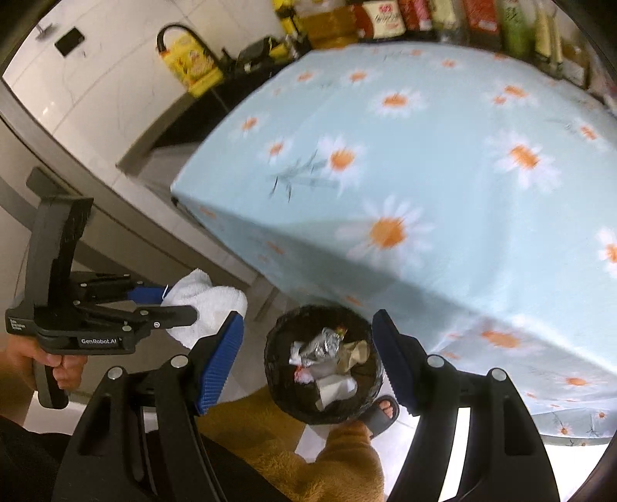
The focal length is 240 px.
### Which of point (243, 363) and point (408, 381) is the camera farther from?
Point (243, 363) is the more distant one.

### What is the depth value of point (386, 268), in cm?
It's about 12 cm away.

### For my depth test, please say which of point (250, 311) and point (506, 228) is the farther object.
The more distant is point (250, 311).

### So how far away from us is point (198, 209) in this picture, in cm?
I'd estimate 27 cm.

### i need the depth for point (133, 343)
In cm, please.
12 cm, roughly.

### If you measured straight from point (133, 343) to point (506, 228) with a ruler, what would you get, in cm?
About 24 cm, straight-line.

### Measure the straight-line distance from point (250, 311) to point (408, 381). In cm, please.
approx 115 cm

